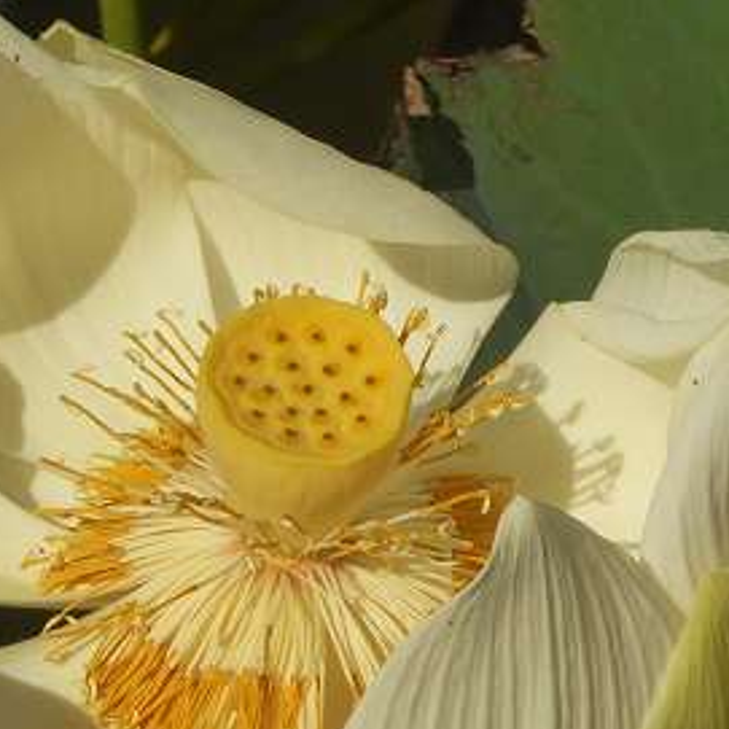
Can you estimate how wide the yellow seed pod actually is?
about 0.035 meters
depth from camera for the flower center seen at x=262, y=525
about 0.600 meters
